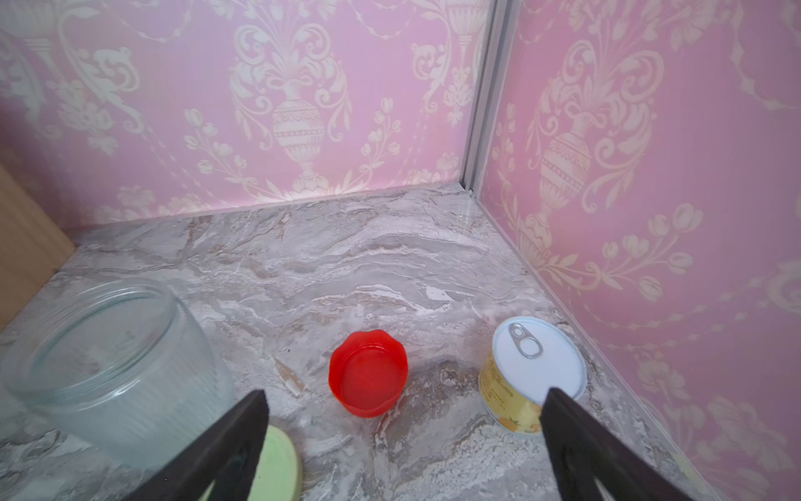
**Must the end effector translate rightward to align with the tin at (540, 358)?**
Yep.

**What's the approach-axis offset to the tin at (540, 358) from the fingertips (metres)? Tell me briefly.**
0.11 meters.

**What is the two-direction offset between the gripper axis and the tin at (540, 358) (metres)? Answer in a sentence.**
The gripper should go 0.12 meters right and 0.10 meters down.

